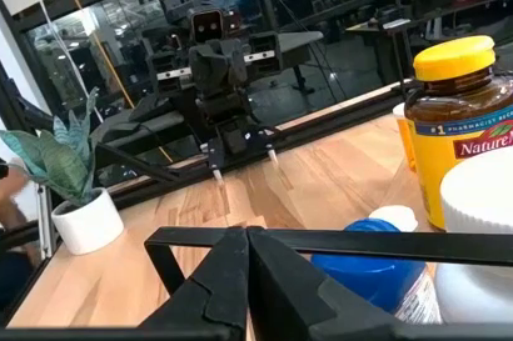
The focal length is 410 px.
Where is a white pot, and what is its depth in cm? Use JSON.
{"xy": [88, 226], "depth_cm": 62.5}
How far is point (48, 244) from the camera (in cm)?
68.9
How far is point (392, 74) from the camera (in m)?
2.60
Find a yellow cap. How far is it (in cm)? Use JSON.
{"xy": [463, 55], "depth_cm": 24.8}
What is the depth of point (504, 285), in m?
0.12
